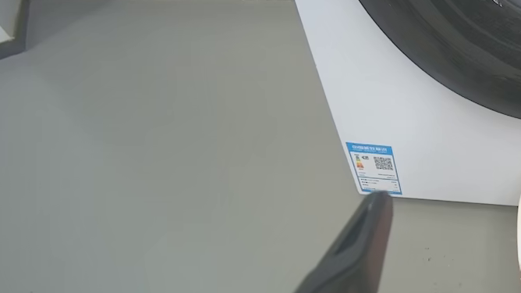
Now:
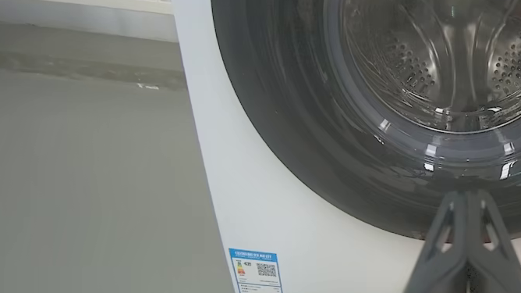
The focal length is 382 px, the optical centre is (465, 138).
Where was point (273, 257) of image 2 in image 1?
[388, 150]
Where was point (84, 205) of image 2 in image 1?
[216, 112]
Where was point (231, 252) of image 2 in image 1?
[348, 146]
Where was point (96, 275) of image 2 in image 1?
[236, 172]
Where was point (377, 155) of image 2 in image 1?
[492, 31]
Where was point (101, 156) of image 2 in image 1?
[222, 67]
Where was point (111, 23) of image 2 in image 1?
out of view
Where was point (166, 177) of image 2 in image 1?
[280, 82]
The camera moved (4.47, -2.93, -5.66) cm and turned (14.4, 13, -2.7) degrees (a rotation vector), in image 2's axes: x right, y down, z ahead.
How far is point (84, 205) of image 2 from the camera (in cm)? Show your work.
Same point in image 1: (216, 112)
Lens distortion: too large to triangulate
Estimated depth: about 67.6 cm
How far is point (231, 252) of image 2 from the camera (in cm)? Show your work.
Same point in image 1: (348, 146)
Lens distortion: small
With the camera's turn undone = (348, 146) rotated by (-14.4, -13, 2.7) degrees = (234, 243)
Parallax in y = 243 - 252 = -9 px, too small to triangulate
Estimated depth: about 54.4 cm
